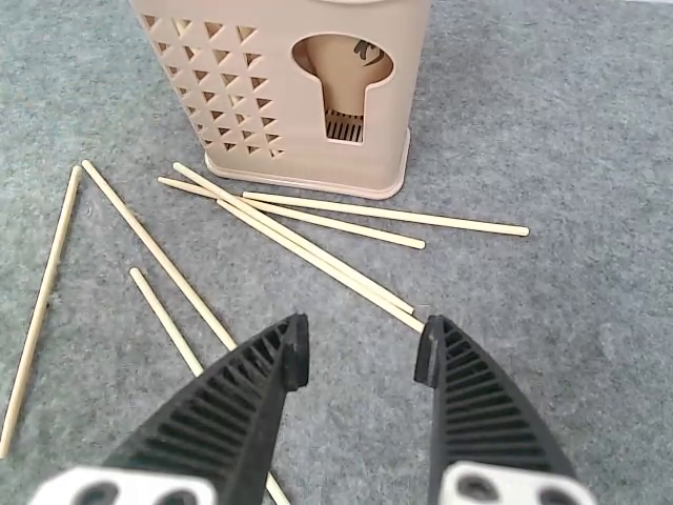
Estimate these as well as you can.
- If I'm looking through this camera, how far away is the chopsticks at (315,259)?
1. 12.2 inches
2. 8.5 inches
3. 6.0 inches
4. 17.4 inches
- 1
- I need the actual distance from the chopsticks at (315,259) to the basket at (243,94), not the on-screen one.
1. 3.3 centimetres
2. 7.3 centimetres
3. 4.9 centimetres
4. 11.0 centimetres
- 4
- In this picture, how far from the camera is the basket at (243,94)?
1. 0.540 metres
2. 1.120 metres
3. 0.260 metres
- 3
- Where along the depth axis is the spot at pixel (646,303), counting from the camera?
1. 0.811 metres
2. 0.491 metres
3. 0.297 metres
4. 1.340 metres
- 3
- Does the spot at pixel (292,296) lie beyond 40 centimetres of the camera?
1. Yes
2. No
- 2
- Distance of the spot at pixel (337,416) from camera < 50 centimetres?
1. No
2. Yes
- 2
